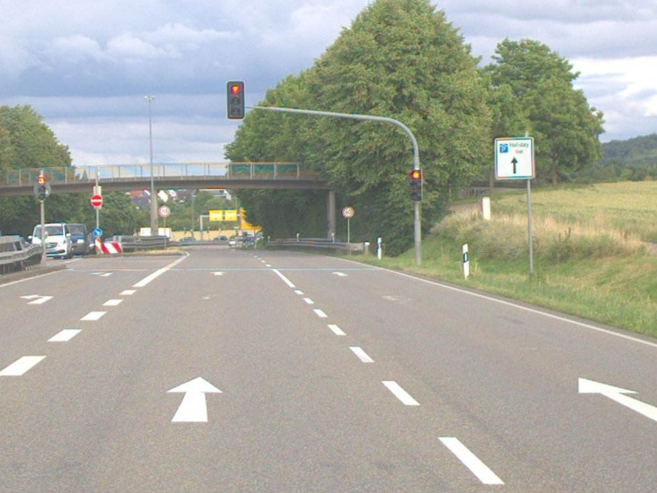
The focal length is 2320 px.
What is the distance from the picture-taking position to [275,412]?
59.4 feet

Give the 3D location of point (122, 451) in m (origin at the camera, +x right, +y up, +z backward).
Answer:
(-1.33, -1.31, -14.95)

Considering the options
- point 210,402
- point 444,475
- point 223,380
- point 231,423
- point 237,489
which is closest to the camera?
point 237,489

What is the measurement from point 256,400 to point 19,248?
45.8 metres

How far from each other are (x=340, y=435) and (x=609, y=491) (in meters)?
3.61

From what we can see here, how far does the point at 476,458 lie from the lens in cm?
1476

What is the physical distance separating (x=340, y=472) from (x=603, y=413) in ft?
16.1

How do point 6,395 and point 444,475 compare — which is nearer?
point 444,475

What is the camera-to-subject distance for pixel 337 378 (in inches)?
870

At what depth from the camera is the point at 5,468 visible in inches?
548

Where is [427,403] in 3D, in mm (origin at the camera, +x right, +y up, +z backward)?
(815, -1273, -19022)

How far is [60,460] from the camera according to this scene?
14.4m

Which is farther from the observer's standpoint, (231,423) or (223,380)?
(223,380)

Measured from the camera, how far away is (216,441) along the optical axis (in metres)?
15.6

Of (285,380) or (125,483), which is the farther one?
(285,380)

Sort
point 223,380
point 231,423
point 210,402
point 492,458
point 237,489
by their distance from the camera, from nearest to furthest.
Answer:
point 237,489 < point 492,458 < point 231,423 < point 210,402 < point 223,380

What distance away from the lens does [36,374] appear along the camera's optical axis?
2235cm

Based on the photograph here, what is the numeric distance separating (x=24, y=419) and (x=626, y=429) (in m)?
4.43

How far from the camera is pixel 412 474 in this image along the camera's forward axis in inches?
542

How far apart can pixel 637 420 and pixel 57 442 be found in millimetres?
4618

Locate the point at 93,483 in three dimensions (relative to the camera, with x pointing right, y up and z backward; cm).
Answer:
(-134, -134, -1317)

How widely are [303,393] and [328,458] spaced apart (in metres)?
5.45

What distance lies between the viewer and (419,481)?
528 inches
